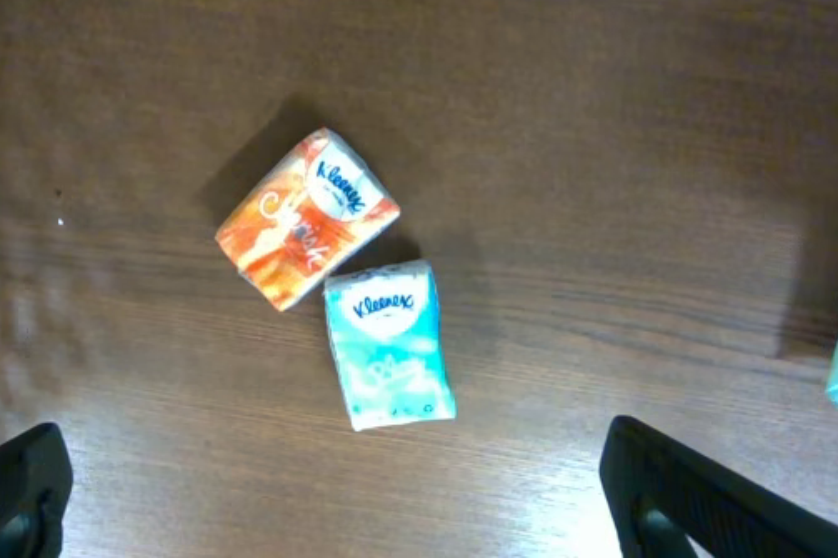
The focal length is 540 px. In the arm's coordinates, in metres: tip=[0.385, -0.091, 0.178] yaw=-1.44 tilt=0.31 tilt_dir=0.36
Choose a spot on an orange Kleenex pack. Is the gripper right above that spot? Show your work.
Orange Kleenex pack: at (317, 209)
Where the gripper would land: (364, 278)
Gap right in the image ≈ -0.022 m
Gap up in the image ≈ 0.032 m
Image right, in the arm's axes = (cos(yaw), sin(yaw)) = (cos(-1.44), sin(-1.44)) = (0.130, -0.991)
Image up, in the arm's axes = (-sin(yaw), cos(yaw)) = (0.991, 0.130)
Move = gap right × image right + gap up × image up = -0.022 × (0.130, -0.991) + 0.032 × (0.991, 0.130) = (0.029, 0.026) m
Target = tip + move = (0.385, -0.091) + (0.029, 0.026) = (0.414, -0.065) m
Distance to move = √(0.029² + 0.026²) = 0.039 m
Lined up (within 0.02 m)? 0.039 ≥ 0.02, so no
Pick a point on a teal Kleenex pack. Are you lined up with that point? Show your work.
Teal Kleenex pack: at (380, 300)
Where the gripper would land: (364, 278)
Gap right in the image ≈ 0.008 m
Gap up in the image ≈ -0.010 m
Image right, in the arm's axes = (cos(yaw), sin(yaw)) = (cos(-1.44), sin(-1.44)) = (0.130, -0.991)
Image up, in the arm's axes = (-sin(yaw), cos(yaw)) = (0.991, 0.130)
Move = gap right × image right + gap up × image up = 0.008 × (0.130, -0.991) + (-0.010) × (0.991, 0.130) = (-0.009, -0.009) m
Target = tip + move = (0.385, -0.091) + (-0.009, -0.009) = (0.376, -0.100) m
Distance to move = √((-0.009)² + (-0.009)²) = 0.013 m
Lined up (within 0.02 m)? 0.013 < 0.02, so yes
